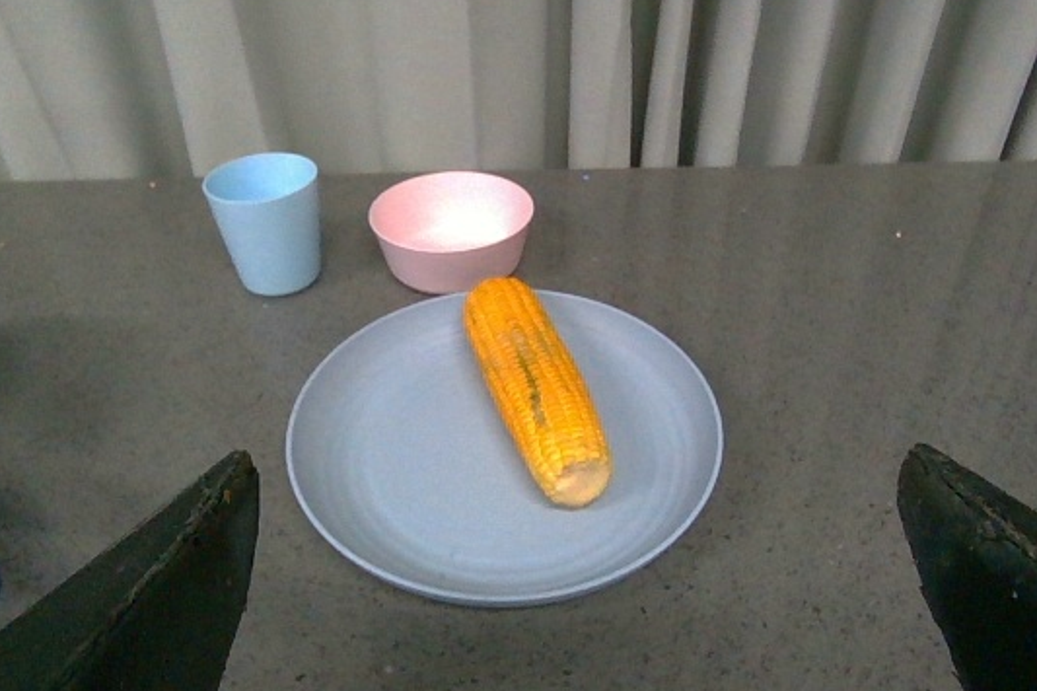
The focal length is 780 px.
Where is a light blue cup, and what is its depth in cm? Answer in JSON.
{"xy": [263, 252], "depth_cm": 51.9}
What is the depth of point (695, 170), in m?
0.711
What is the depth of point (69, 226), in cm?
63.3
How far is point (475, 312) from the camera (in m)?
0.445
